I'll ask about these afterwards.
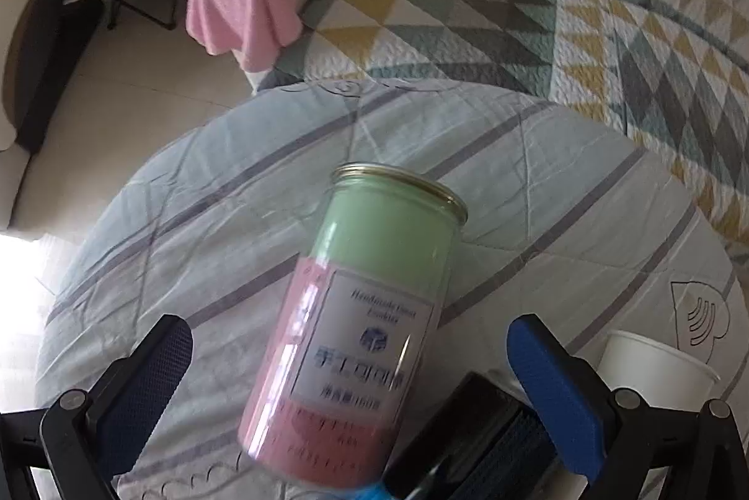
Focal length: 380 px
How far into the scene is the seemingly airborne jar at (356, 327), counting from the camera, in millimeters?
Roughly 131 millimetres.
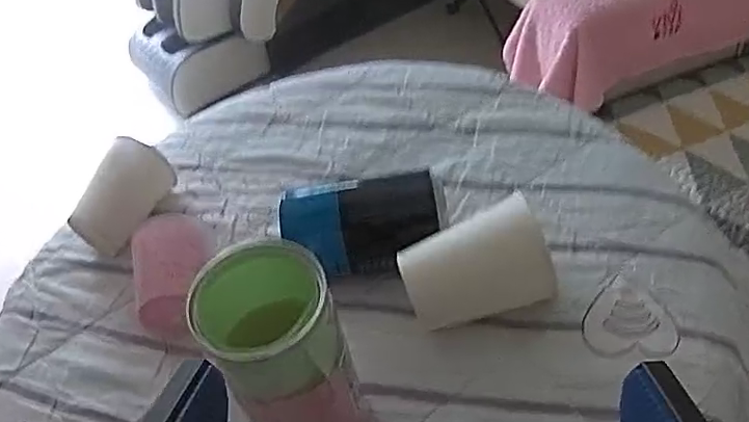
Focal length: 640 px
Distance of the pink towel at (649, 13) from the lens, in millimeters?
Roughly 1016 millimetres.
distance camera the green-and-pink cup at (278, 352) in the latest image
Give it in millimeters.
Roughly 266 millimetres.
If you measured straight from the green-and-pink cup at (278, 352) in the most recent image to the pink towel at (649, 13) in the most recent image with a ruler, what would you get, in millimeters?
Roughly 961 millimetres.
